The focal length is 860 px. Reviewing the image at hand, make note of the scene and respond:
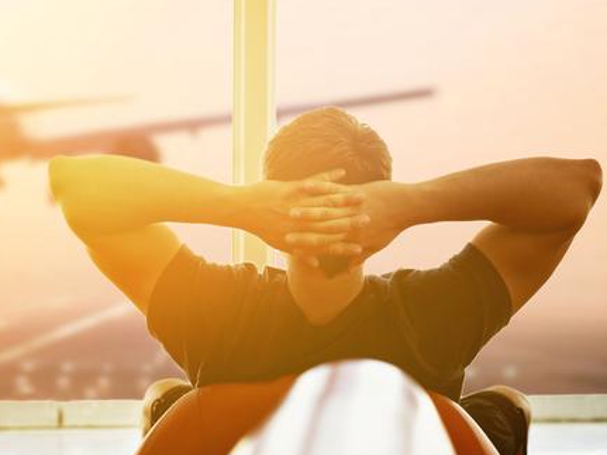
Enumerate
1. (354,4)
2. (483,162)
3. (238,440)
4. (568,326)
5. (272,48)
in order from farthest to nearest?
1. (568,326)
2. (354,4)
3. (272,48)
4. (483,162)
5. (238,440)

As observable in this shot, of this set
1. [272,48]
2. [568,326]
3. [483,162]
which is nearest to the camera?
[483,162]

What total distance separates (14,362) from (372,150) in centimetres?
243

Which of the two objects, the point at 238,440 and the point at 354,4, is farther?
the point at 354,4

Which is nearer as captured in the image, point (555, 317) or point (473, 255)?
point (473, 255)

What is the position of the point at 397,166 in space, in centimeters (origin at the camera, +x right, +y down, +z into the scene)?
(15, -10, 137)

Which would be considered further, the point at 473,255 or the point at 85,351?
the point at 85,351

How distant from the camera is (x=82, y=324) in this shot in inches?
172

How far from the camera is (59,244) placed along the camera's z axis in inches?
135

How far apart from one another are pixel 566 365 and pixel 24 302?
234cm

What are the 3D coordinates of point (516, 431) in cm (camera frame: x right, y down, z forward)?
(30, 29, 125)

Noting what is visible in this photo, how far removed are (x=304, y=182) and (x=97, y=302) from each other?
1.78m

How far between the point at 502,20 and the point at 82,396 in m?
2.05

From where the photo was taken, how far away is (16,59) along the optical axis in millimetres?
3394

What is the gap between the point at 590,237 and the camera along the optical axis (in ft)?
8.78

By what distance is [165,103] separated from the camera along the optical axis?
4446 millimetres

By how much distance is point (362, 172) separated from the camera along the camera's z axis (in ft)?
4.02

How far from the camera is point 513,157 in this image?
4.18 ft

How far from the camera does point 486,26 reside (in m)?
3.30

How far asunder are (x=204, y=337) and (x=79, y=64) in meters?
2.82

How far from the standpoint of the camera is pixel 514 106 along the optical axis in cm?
330

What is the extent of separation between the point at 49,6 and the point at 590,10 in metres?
2.21

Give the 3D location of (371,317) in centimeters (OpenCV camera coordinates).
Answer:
(9, 12, 120)
